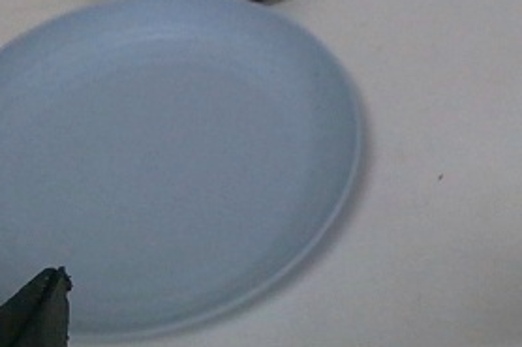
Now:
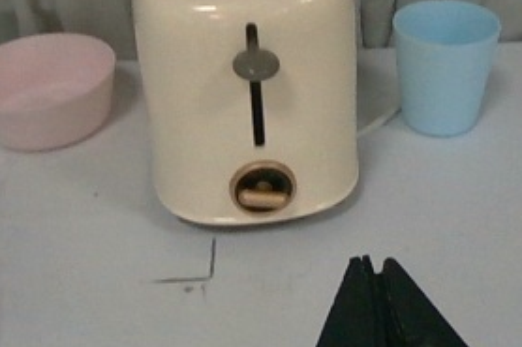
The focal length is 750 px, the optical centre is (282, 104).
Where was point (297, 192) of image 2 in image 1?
out of view
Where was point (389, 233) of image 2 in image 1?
[347, 10]
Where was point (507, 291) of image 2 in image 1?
[459, 57]
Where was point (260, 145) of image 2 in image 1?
out of view
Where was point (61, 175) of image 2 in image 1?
out of view
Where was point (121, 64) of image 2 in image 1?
out of view
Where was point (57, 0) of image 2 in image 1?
out of view
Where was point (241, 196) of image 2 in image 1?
out of view
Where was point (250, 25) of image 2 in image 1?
out of view
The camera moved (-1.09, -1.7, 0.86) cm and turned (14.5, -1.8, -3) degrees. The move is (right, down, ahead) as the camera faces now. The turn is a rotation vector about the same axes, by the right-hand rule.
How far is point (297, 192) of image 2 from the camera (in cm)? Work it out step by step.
Match in image 1: out of view, so can't triangulate
Depth by eye ≈ 45.3 cm
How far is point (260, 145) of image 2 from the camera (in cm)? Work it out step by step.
Match in image 1: out of view, so can't triangulate
Depth by eye ≈ 43.2 cm
